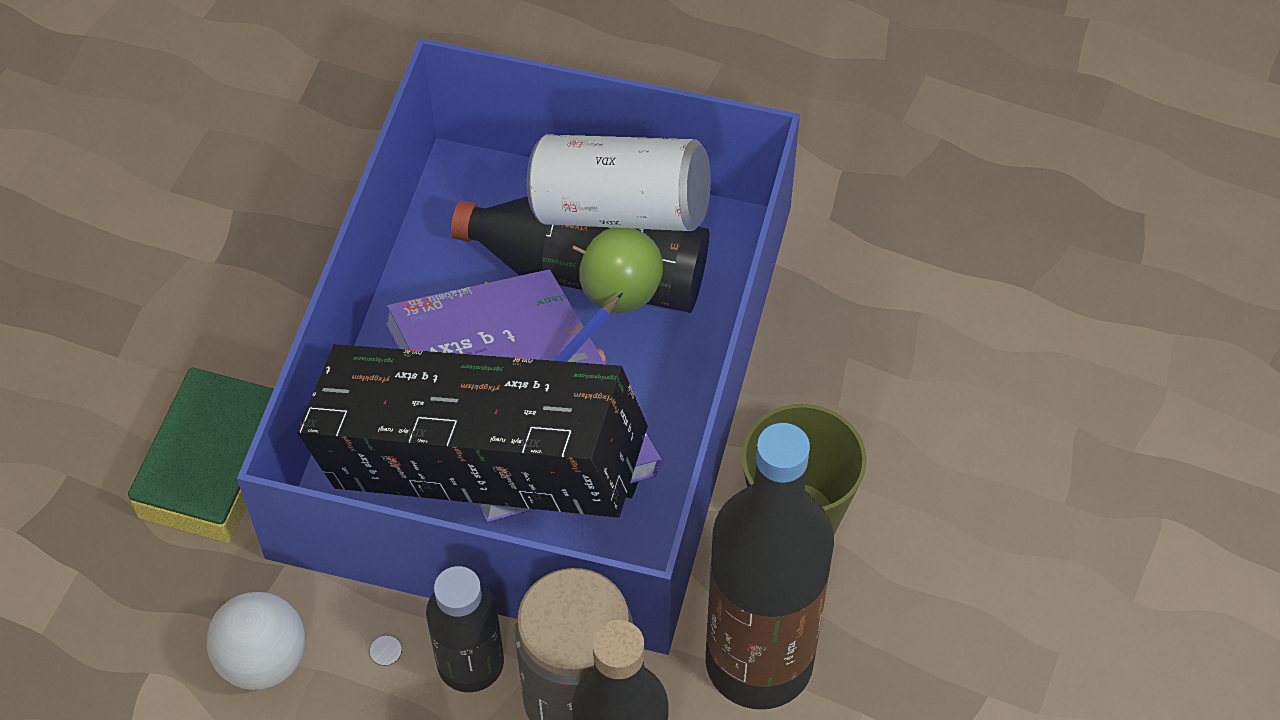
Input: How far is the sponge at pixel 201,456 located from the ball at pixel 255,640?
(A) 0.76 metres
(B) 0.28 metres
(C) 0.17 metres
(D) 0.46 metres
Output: C
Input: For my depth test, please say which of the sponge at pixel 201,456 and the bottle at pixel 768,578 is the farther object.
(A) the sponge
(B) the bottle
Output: A
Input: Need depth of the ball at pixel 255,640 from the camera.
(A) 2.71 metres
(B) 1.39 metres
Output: B
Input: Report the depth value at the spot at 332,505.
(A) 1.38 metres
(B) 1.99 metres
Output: A
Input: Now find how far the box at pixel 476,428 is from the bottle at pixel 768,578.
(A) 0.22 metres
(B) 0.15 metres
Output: A
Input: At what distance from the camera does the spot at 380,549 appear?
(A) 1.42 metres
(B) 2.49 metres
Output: A
